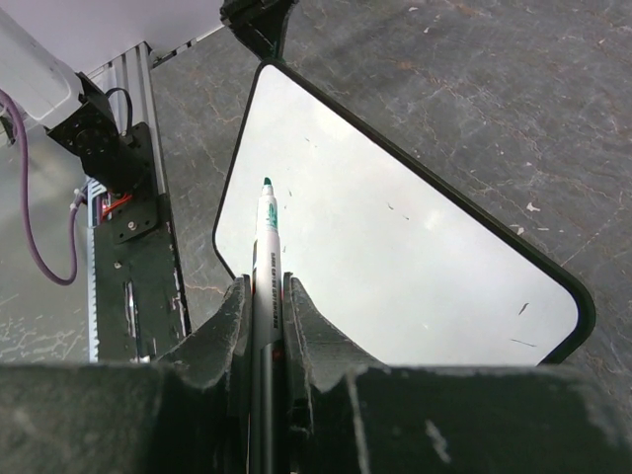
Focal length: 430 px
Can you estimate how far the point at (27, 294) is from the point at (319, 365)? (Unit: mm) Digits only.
614
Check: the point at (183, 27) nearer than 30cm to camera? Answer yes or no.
no
